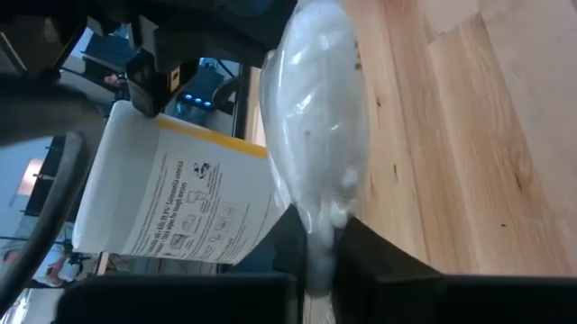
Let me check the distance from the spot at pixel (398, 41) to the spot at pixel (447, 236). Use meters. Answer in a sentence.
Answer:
The Euclidean distance from the spot at pixel (398, 41) to the spot at pixel (447, 236) measures 0.19m.
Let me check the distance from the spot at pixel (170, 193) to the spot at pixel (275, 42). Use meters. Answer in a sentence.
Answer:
The Euclidean distance from the spot at pixel (170, 193) to the spot at pixel (275, 42) measures 0.11m.
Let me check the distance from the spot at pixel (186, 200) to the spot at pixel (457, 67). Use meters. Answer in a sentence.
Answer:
The Euclidean distance from the spot at pixel (186, 200) to the spot at pixel (457, 67) measures 0.23m.
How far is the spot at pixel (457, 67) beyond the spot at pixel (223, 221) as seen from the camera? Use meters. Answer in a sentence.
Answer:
The spot at pixel (457, 67) is farther from the camera than the spot at pixel (223, 221) by 0.03m.
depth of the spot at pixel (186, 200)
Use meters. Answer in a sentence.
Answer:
From the viewpoint of this photo, the spot at pixel (186, 200) is 0.18m away.
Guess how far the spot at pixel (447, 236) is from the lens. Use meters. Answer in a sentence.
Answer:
The camera sees the spot at pixel (447, 236) at a depth of 0.20m.
